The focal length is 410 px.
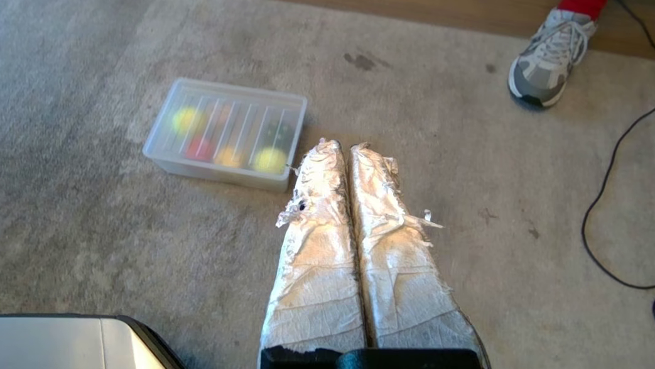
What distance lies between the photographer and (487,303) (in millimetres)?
694

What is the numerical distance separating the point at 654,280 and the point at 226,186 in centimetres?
78.7

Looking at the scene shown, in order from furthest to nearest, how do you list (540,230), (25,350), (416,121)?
(416,121), (540,230), (25,350)

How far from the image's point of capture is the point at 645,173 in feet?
2.683

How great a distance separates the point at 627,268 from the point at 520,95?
0.378 metres

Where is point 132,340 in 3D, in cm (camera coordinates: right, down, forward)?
(-20.8, 16.6, 42.2)

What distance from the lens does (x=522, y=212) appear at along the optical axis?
0.769 metres

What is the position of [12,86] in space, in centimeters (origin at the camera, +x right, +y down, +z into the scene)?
(-71.8, -22.4, 88.4)

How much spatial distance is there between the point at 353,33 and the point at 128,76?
1.743ft

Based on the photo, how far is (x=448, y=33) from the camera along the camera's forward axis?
96.8 cm

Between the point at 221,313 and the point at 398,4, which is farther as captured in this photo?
the point at 398,4

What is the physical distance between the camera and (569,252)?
741 mm

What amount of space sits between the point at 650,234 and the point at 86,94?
3.852 ft

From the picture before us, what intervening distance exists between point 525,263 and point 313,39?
653 millimetres

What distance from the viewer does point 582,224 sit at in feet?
2.510

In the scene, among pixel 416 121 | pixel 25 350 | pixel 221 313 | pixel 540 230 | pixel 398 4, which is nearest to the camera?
pixel 25 350

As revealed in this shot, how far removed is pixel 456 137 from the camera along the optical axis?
83.8 cm

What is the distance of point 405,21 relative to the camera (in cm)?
98.5

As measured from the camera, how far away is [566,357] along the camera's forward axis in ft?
2.184

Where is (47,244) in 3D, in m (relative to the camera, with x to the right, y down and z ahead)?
(-0.517, 0.111, 0.720)

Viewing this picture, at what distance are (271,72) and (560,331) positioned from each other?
74.4cm

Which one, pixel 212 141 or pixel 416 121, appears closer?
pixel 212 141

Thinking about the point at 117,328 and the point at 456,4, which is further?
the point at 456,4
